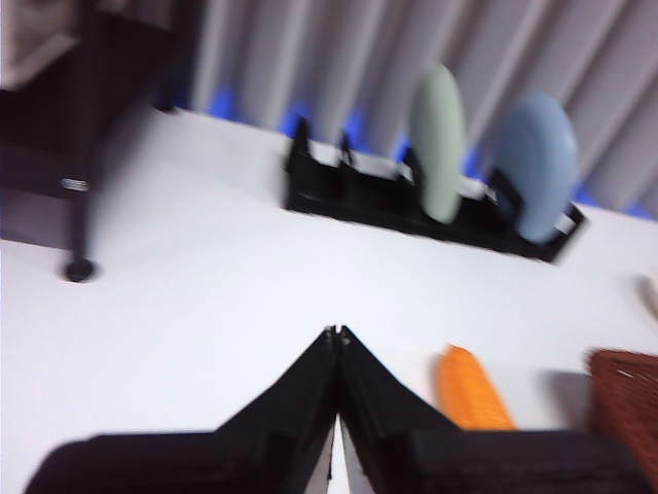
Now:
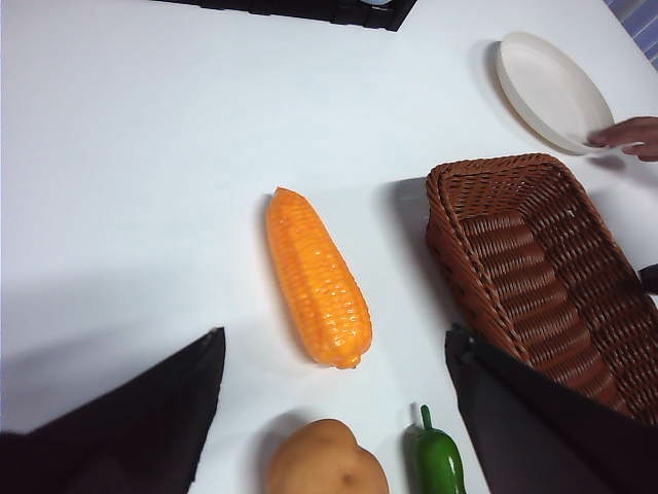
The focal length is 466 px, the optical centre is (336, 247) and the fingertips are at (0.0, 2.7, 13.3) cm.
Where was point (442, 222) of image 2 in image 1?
[606, 402]
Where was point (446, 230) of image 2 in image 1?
[611, 409]
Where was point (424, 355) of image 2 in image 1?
out of view
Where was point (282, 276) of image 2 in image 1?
[449, 404]
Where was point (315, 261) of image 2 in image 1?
[480, 396]
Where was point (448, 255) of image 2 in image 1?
[614, 434]
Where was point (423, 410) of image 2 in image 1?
out of view
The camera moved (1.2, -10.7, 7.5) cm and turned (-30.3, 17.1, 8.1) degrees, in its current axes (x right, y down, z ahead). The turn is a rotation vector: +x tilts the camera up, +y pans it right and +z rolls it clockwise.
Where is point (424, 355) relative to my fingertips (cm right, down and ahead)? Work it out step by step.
Match in image 1: out of view, so can't triangulate
Depth by eye ≈ 37.1 cm
Right of the camera = (x − centre x) × depth / focal length = (424 − 336) × 37.1 / 466 = 7.0 cm
Down from the camera = (y − centre y) × depth / focal length = (355 − 247) × 37.1 / 466 = 8.6 cm
Offset = (right, down, depth) − fingertips = (7.0, 8.6, 37.1) − (0.0, 2.7, 13.3) = (7.0, 5.9, 23.8) cm
Between the fingers? no
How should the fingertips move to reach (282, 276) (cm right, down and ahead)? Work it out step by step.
Match in image 1: (449, 404)
Lens distortion: small
Corrected for the turn = (449, 404) rotated by (30.3, -17.1, -8.1) degrees = (306, 142)
Disparity in y = 142 − 276 = -134 px
Pixels from centre = 142 − 247 = -105 px
Depth = (focal length × move down − pixels from centre × move ahead) / disparity = (466 × (-10.7) − (-105) × 7.5) / (-134) = (-4986.2 − (-787.5)) / (-134) = -4198.7 / (-134) = 31.3 cm
Right of the camera = (x − centre x) × depth / focal length = (282 − 336) × 31.3 / 466 = -3.6 cm
Down from the camera = (y − centre y) × depth / focal length = (276 − 247) × 31.3 / 466 = 1.9 cm
Offset = (right, down, depth) − fingertips = (-3.6, 1.9, 31.3) − (0.0, 2.7, 13.3) = (-3.6, -0.8, 18.0) cm
Between the fingers? no
